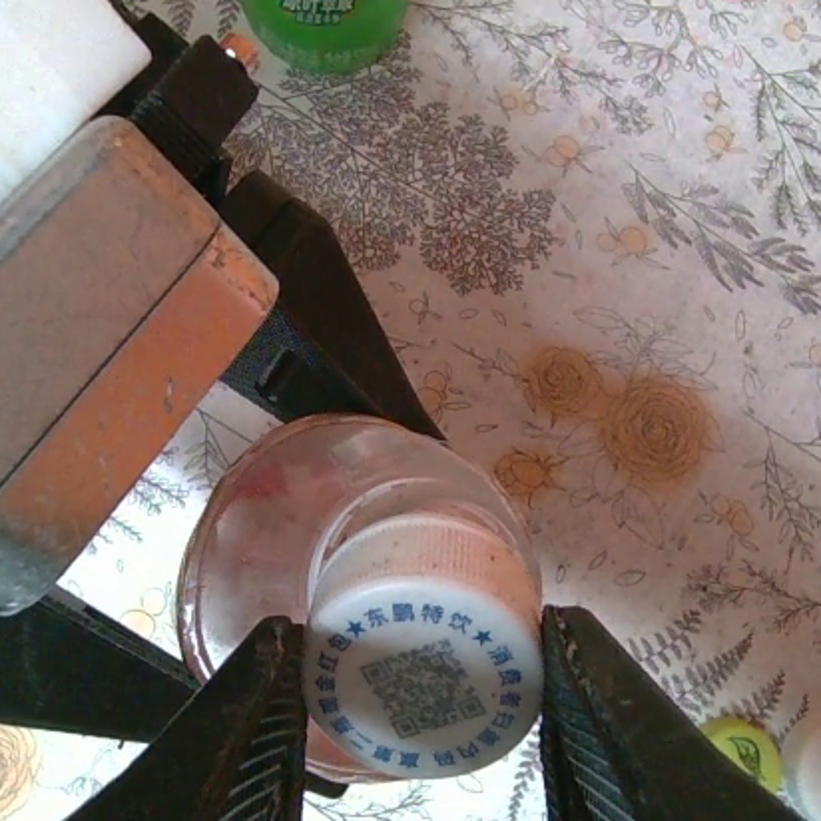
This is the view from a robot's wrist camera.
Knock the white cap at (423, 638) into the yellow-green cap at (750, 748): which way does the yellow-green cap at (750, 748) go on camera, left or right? right
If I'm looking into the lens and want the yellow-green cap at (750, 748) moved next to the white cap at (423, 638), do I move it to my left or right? right
